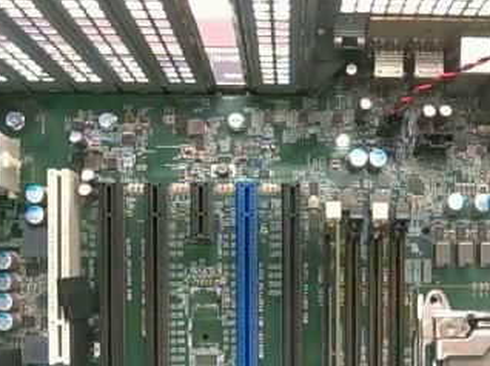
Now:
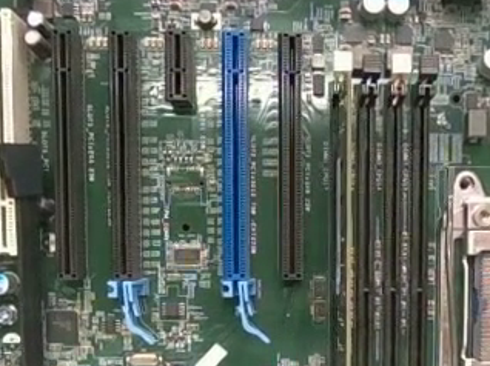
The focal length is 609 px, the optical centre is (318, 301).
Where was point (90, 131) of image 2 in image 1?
[128, 259]
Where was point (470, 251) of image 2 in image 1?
[439, 356]
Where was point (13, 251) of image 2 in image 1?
[66, 361]
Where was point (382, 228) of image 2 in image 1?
[367, 337]
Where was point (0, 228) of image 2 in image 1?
[57, 342]
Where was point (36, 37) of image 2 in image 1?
[88, 189]
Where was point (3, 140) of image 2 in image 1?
[61, 274]
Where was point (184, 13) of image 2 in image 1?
[205, 164]
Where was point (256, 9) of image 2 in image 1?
[263, 161]
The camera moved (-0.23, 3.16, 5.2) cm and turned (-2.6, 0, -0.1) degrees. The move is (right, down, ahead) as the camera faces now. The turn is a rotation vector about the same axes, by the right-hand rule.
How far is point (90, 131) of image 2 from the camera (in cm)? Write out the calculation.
Match in image 1: (128, 259)
Lens distortion: small
Without the rotation = (128, 259) rotated by (2.6, 0, 0.1) degrees = (127, 231)
Parallax in y = 231 - 131 = 100 px
Pixels from centre = 231 - 301 = -70 px
Depth = (focal length * move down - pixels from centre * move ahead) / parallax = (609 * 3.16 - (-70) * 5.2) / 100 = (1924.44 - (-364)) / 100 = 2288.44 / 100 = 22.9 cm
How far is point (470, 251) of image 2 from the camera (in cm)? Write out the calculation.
Match in image 1: (439, 356)
Lens distortion: small
Without the rotation = (439, 356) rotated by (2.6, 0, 0.1) degrees = (439, 328)
Parallax in y = 328 - 251 = 77 px
Pixels from centre = 328 - 301 = 27 px
Depth = (focal length * move down - pixels from centre * move ahead) / parallax = (609 * 3.16 - 27 * 5.2) / 77 = (1924.44 - 140.4) / 77 = 1784.04 / 77 = 23.2 cm
